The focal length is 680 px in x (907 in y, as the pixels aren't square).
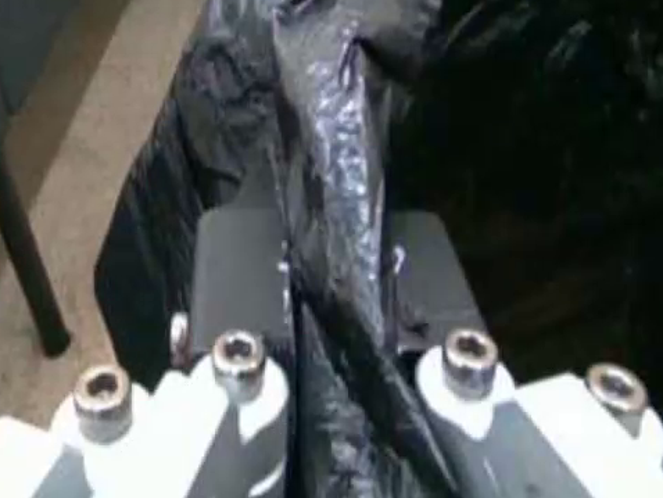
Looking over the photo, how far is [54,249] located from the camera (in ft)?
2.27

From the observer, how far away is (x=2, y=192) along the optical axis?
517 mm

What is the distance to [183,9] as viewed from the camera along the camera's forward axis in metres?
0.98

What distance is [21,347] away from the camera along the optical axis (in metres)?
0.60

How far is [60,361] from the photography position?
1.959 ft

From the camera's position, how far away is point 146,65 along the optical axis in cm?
89.5

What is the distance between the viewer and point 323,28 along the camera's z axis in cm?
12.3

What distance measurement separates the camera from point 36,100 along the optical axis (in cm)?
85.9
